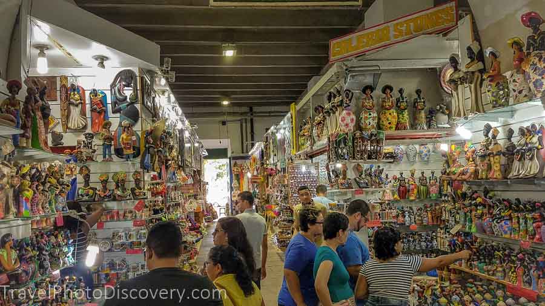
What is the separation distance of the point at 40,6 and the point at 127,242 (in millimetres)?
2626

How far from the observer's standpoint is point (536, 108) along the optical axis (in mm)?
3479

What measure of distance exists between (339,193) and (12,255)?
12.4 feet

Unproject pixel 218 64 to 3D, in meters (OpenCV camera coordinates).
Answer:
(-1.33, -2.17, 10.58)

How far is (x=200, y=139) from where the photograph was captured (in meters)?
18.2

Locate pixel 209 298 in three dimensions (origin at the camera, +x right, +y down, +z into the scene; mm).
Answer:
(-290, 674, 1998)

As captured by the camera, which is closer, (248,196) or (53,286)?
(53,286)

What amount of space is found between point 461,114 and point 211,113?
47.4ft

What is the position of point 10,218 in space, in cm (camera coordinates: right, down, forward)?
(-170, 43, 280)

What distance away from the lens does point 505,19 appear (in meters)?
3.78

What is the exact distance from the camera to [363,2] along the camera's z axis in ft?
24.4

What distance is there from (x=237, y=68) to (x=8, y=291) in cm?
909

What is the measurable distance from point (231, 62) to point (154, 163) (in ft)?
18.9

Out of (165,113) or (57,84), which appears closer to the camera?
(57,84)

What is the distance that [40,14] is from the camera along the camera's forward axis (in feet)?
11.6

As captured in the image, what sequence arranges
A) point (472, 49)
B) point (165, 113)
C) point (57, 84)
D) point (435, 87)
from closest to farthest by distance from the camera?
point (472, 49) → point (57, 84) → point (435, 87) → point (165, 113)

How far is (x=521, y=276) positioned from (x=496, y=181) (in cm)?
87

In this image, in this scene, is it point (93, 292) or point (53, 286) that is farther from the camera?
point (93, 292)

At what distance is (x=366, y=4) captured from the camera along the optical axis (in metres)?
7.49

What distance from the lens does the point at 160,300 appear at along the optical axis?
1896mm

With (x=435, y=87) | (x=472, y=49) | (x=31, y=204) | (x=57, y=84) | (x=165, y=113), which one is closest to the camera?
(x=31, y=204)

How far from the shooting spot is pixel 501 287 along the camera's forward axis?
3.75 metres

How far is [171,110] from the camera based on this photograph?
25.7 ft
